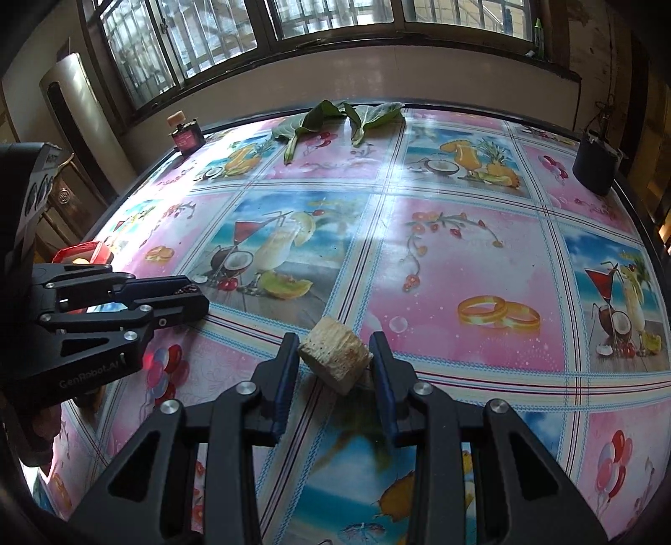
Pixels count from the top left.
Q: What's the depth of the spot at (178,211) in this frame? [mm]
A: The estimated depth of the spot at (178,211) from the camera is 265 millimetres.
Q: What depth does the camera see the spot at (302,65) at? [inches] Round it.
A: The distance from the camera to the spot at (302,65) is 32 inches.
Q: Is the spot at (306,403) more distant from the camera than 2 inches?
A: Yes
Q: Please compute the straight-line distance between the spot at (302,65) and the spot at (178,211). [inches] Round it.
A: The real-world distance between the spot at (302,65) and the spot at (178,211) is approximately 39 inches.
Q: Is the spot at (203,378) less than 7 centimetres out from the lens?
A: No
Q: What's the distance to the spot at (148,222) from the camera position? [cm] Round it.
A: The spot at (148,222) lies at roughly 27 centimetres from the camera.
